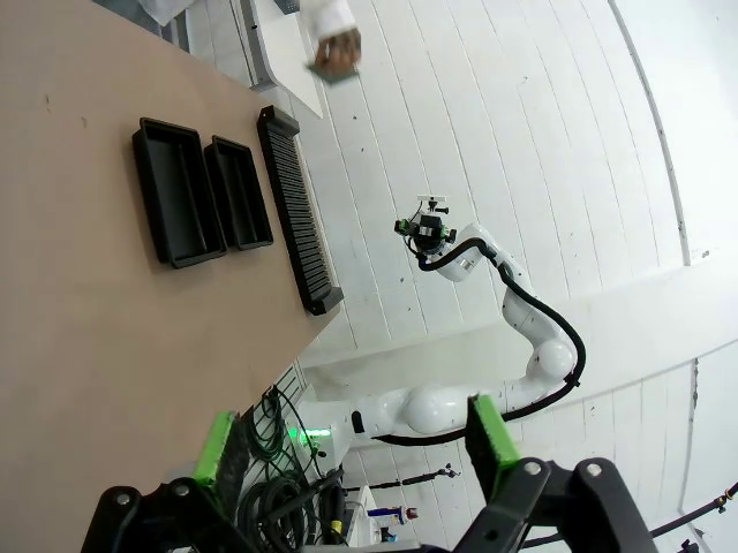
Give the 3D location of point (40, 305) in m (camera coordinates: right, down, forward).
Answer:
(-0.276, 0.021, 0.273)

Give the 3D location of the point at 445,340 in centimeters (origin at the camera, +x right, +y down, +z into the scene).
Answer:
(38.1, 29.7, 203.7)

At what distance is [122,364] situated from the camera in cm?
35.8

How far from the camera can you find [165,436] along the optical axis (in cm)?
39.0

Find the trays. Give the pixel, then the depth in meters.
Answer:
(179,190), 0.524 meters

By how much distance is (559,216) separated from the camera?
1.91 m

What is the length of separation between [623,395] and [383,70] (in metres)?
2.15

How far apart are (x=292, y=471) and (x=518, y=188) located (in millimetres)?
1649

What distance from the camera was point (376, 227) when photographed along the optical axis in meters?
2.07

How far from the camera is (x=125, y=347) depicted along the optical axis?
1.208 ft

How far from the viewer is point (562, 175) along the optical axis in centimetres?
188.6

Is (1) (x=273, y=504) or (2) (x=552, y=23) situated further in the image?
(2) (x=552, y=23)

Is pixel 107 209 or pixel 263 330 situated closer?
pixel 107 209

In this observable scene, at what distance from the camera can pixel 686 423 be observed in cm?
186.4

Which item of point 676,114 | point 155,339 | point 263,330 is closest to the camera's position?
point 155,339

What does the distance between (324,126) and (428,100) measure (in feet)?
1.79

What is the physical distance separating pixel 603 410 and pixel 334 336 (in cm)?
153.7

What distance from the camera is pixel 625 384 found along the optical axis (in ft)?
6.12
